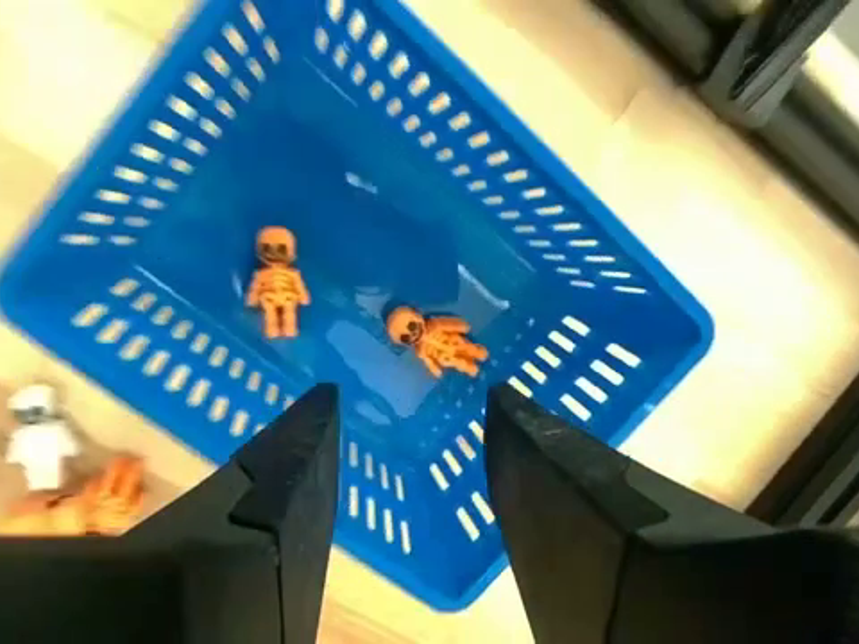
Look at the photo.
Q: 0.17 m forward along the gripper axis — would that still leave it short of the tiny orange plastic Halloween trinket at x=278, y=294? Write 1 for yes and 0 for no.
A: 0
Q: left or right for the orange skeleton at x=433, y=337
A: right
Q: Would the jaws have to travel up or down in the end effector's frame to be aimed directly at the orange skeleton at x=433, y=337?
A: down
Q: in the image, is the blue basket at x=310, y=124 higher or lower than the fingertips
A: higher
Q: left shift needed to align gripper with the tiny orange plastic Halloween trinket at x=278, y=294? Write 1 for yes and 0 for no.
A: 1
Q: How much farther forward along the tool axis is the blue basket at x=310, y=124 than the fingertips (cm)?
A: 10.0 cm
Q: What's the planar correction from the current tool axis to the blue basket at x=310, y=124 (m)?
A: left by 0.029 m and up by 0.049 m
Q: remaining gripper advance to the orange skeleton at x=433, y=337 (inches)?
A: 3.5 in
